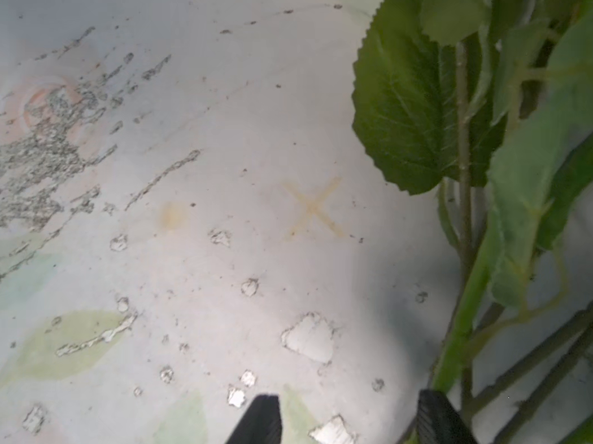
To grasp the green stem seen at (587, 434), the jaws have to slide right.
The gripper, to aim squarely at the green stem seen at (587, 434), must move in the image down.
For the fingertips to be even with the green stem seen at (587, 434), the arm must advance 21 mm.
